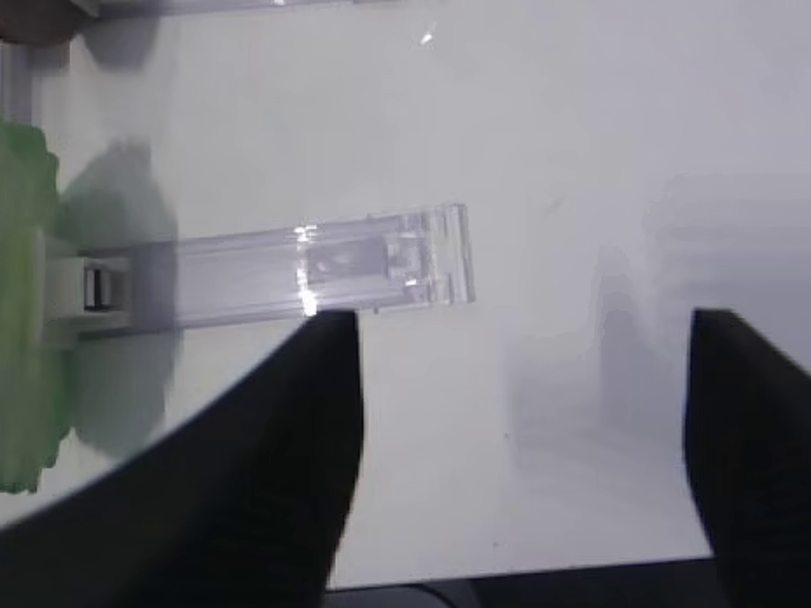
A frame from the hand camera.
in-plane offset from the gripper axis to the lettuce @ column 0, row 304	left: 15.5 centimeters and down: 5.8 centimeters
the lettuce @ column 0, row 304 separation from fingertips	20.6 centimeters
